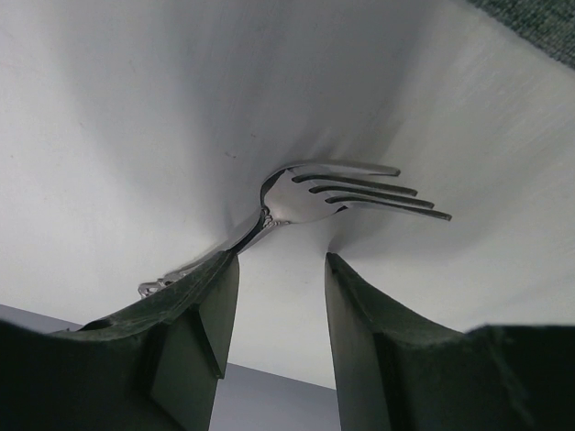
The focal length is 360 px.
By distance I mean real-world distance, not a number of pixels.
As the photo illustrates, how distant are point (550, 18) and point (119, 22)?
0.293 ft

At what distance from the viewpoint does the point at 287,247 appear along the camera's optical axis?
0.15 meters

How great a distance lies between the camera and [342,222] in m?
0.13

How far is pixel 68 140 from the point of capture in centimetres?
11.8

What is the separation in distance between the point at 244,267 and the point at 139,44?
11.0 centimetres

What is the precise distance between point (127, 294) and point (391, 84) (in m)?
0.21

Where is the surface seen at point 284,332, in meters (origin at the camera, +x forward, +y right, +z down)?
(0.242, -0.002, 0.079)

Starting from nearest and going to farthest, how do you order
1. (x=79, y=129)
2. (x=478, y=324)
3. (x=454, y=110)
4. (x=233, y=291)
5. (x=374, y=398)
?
1. (x=374, y=398)
2. (x=454, y=110)
3. (x=79, y=129)
4. (x=233, y=291)
5. (x=478, y=324)

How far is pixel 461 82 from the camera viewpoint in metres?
0.08

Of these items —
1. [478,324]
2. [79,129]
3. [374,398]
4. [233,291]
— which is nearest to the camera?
[374,398]

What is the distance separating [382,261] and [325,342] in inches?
4.77

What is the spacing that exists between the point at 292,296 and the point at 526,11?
0.16 metres

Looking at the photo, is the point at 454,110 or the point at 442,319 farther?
the point at 442,319

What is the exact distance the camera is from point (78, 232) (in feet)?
0.56

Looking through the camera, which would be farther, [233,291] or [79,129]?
[233,291]

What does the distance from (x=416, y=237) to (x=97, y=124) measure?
4.46 inches

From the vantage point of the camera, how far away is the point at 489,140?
9.2 centimetres

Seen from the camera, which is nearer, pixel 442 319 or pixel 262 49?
pixel 262 49

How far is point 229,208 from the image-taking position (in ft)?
0.44

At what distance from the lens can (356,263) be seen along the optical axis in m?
0.15

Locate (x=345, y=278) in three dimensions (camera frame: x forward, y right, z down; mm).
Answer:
(108, 17, 19)

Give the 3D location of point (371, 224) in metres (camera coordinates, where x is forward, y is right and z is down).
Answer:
(0.129, 0.030, 0.003)

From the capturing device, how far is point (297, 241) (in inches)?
5.75
